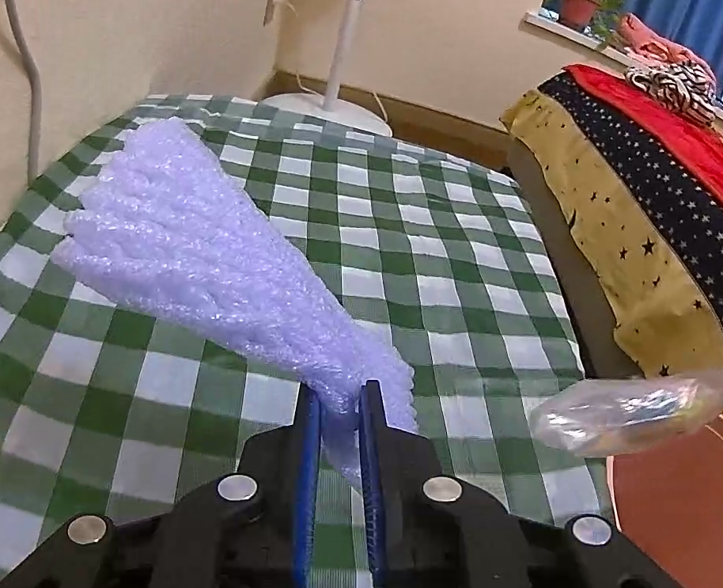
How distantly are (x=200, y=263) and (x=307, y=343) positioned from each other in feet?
0.109

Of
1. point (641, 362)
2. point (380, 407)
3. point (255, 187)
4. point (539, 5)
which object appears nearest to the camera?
point (380, 407)

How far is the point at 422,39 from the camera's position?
138.3 centimetres

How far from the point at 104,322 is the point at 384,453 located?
0.238 m

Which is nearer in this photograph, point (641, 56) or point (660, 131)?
point (660, 131)

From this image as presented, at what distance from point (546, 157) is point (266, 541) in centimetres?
105.4

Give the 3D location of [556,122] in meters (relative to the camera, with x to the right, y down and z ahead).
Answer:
(0.433, -0.372, 0.966)

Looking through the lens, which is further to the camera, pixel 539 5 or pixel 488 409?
pixel 539 5

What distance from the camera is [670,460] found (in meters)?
0.397

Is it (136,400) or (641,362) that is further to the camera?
(641,362)

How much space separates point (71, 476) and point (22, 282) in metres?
0.138

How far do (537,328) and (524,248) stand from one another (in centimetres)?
11.6

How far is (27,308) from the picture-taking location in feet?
0.815

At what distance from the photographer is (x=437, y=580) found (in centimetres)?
6.6

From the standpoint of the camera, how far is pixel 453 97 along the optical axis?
59.54 inches

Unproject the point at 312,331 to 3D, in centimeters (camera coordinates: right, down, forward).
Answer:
(-1.2, 0.9, 12.4)

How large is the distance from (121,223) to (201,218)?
0.073 feet

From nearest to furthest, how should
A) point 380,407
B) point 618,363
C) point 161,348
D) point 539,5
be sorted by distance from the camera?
point 380,407 < point 161,348 < point 618,363 < point 539,5

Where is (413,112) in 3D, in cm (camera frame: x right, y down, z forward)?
(17.6, -59.9, 153.5)

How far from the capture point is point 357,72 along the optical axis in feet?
4.777

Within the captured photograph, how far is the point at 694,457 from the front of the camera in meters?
0.382

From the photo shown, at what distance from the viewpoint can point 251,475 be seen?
0.083 m

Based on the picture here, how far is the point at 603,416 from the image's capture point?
0.556 feet
